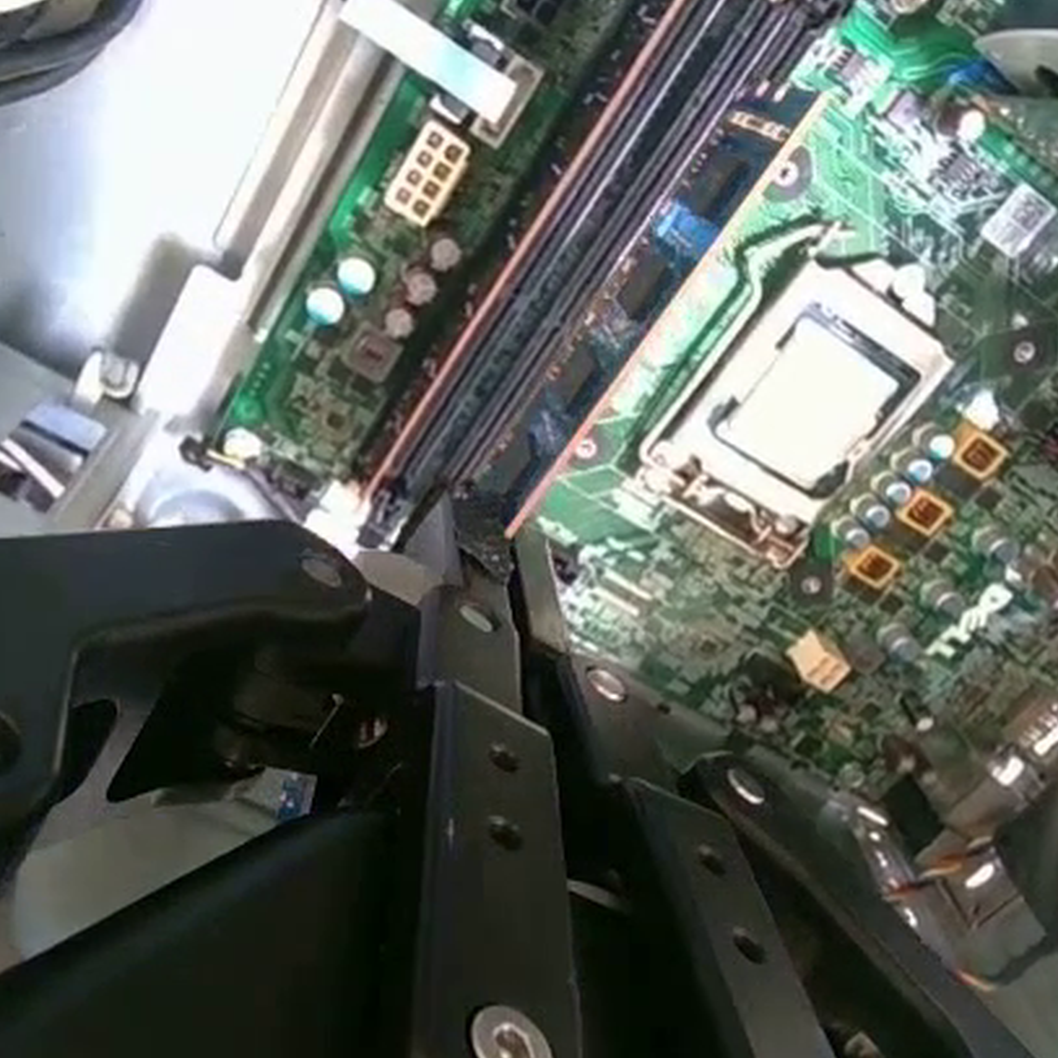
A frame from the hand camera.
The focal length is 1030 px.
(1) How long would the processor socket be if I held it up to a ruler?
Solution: 70mm
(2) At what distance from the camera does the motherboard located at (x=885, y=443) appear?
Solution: 249mm
